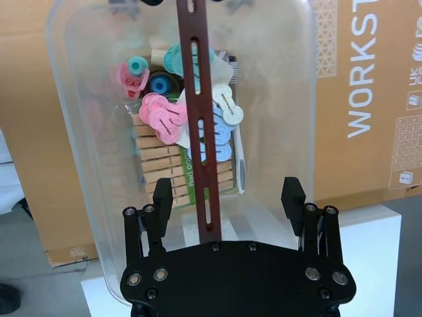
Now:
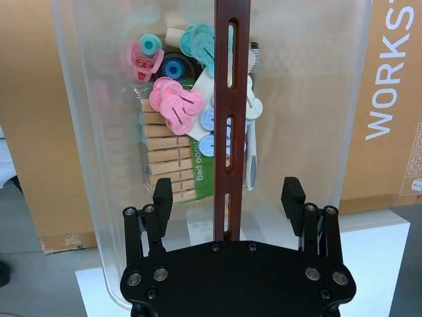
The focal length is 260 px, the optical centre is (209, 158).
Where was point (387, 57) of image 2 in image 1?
[358, 60]
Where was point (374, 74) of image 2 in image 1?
[347, 76]
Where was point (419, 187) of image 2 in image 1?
[407, 180]
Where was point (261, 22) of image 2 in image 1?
[236, 37]
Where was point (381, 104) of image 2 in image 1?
[358, 103]
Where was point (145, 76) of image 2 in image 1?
[135, 93]
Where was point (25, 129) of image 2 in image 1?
[29, 149]
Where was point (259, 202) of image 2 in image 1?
[251, 204]
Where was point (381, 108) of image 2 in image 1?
[359, 107]
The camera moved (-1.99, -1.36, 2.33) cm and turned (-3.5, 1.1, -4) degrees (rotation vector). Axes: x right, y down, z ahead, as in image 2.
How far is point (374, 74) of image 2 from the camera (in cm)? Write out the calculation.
Same point in image 1: (347, 76)
Lens distortion: small
Without the rotation = (347, 76) rotated by (3.5, -1.1, 4) degrees = (349, 69)
Shift in x = 349 − 374 = -25 px
Pixels from centre = 349 − 209 = 140 px
Depth = (focal length × move right − pixels from centre × move ahead) / shift = (260 × (-1.99) − 140 × 2.33) / (-25) = (-517.4 − 326.2) / (-25) = -843.6 / (-25) = 33.7 cm
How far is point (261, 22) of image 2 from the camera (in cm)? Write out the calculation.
Same point in image 1: (236, 37)
Lens distortion: small
Without the rotation = (236, 37) rotated by (3.5, -1.1, 4) degrees = (241, 19)
Shift in x = 241 − 261 = -20 px
Pixels from centre = 241 − 209 = 32 px
Depth = (focal length × move right − pixels from centre × move ahead) / shift = (260 × (-1.99) − 32 × 2.33) / (-20) = (-517.4 − 74.56) / (-20) = -591.96 / (-20) = 29.6 cm
